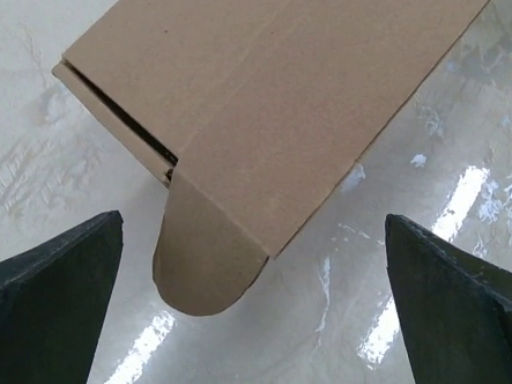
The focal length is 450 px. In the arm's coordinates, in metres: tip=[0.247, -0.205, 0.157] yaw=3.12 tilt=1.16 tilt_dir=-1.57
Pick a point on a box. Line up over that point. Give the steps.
Box: at (254, 64)
Going straight down, the gripper lands at: (268, 259)
Gap right in the picture ≈ 0.001 m
Gap up in the picture ≈ 0.051 m
Picture right, in the arm's axes = (cos(yaw), sin(yaw)) = (cos(3.12), sin(3.12)) = (-1.000, 0.022)
Picture up, in the arm's axes = (-sin(yaw), cos(yaw)) = (-0.022, -1.000)
Move = gap right · picture right + gap up · picture up = 0.001 · (-1.000, 0.022) + 0.051 · (-0.022, -1.000) = (-0.002, -0.051) m
Goal = tip + move = (0.247, -0.205) + (-0.002, -0.051) = (0.245, -0.256) m
Distance to move = √((-0.002)² + (-0.051)²) = 0.051 m
Lined up before the move (within 0.02 m)? 0.051 ≥ 0.02, so no
